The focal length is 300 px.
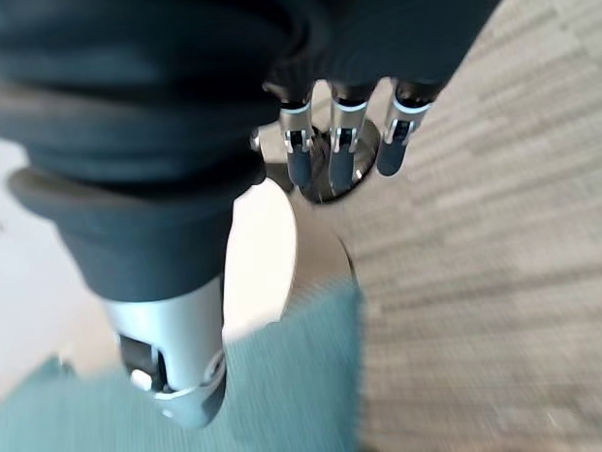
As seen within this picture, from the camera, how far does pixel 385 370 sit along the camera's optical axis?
662 millimetres

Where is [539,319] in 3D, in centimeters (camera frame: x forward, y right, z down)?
(55.4, 41.8, 16.5)

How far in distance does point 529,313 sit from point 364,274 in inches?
13.32

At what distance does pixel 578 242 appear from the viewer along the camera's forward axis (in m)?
0.575

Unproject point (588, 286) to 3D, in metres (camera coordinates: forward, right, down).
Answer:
(0.536, 0.485, 0.103)

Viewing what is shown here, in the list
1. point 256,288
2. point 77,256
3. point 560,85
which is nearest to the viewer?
point 77,256

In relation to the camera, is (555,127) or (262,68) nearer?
(262,68)

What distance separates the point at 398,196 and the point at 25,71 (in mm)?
868

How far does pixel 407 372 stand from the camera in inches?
25.01

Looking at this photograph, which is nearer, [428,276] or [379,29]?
[379,29]

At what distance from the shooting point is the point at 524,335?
0.556m

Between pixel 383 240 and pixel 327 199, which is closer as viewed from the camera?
pixel 383 240

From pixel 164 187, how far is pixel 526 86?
97.8cm

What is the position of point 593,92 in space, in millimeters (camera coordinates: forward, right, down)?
(681, 616, -280)

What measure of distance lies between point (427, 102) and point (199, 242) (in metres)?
0.111

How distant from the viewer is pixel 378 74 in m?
0.077

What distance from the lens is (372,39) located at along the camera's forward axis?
0.065 metres

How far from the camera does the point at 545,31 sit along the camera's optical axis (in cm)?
81.5

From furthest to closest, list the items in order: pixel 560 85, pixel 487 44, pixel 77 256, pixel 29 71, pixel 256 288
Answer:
pixel 487 44, pixel 560 85, pixel 256 288, pixel 77 256, pixel 29 71

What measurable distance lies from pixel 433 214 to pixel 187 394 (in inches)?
30.52

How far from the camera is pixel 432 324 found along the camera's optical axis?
25.65 inches

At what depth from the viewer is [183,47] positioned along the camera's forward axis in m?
0.041

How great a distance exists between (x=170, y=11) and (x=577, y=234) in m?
0.750
